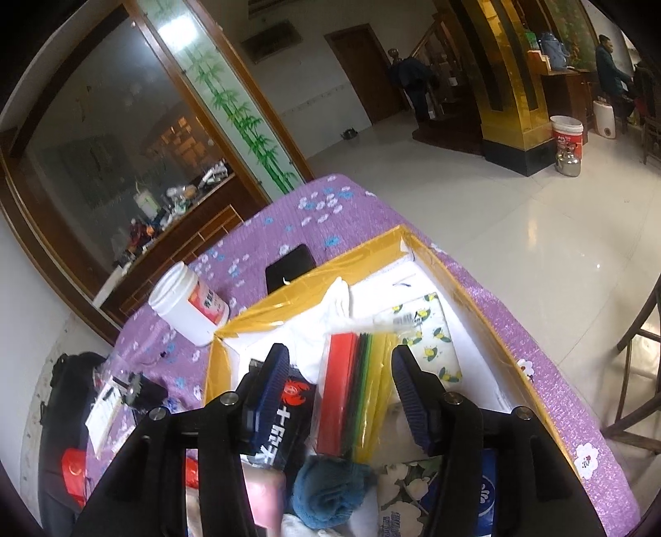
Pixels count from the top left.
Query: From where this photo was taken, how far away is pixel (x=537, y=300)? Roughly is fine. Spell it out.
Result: eighty-four centimetres
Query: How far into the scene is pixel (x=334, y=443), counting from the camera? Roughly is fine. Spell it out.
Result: thirteen centimetres
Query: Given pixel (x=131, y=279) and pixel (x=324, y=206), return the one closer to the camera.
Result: pixel (x=324, y=206)
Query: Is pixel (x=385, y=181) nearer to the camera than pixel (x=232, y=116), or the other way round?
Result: pixel (x=232, y=116)
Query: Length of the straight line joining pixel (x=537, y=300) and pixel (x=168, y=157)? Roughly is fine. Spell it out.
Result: one hundred eighty-six centimetres
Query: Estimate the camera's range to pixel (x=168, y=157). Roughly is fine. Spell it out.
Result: ninety-six centimetres
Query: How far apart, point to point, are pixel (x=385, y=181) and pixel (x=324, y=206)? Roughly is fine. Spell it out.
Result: one hundred ninety-one centimetres
